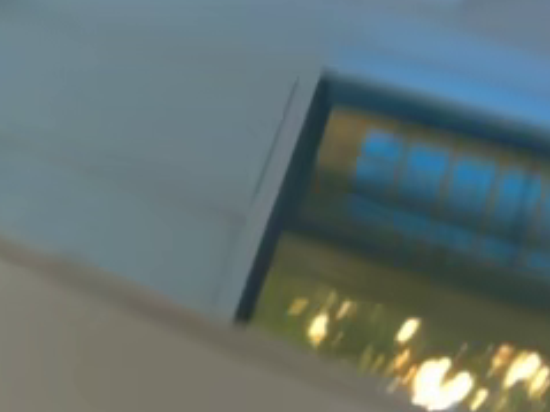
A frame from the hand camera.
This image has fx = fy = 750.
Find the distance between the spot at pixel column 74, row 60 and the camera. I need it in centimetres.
Approx. 250.2 centimetres.
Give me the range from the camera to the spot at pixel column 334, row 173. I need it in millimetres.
Approx. 2681 millimetres.
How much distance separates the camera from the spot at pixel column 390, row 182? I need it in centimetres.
Approx. 270.3 centimetres.
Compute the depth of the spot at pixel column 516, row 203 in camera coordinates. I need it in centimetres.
Approx. 275.4 centimetres.
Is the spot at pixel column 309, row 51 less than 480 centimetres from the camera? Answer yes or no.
Yes.
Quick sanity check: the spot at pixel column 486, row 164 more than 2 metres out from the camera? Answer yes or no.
Yes.
